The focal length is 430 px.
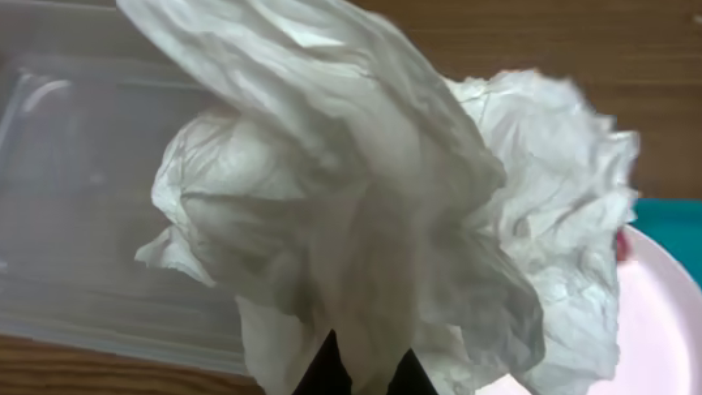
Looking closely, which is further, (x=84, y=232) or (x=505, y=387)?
(x=84, y=232)

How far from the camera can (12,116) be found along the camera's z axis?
33.6cm

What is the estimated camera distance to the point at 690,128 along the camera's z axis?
0.293 m

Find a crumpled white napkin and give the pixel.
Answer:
[380, 209]

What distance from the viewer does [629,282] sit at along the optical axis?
0.870 feet

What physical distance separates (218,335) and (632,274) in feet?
0.903

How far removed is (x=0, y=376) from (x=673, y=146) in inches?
19.61

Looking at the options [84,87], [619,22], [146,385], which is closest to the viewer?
[146,385]

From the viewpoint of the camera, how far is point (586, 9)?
32.0 centimetres

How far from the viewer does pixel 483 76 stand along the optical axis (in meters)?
0.316

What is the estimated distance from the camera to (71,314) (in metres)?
0.307

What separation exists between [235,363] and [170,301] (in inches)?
2.46

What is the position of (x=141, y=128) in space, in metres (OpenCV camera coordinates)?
(-0.161, -0.053, 0.329)

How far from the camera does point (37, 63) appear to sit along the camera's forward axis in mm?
328

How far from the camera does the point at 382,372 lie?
6.8 cm

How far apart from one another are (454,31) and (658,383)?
0.277m

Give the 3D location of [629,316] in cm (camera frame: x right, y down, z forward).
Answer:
(17.8, 7.6, 26.3)

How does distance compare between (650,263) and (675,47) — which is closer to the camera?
(650,263)
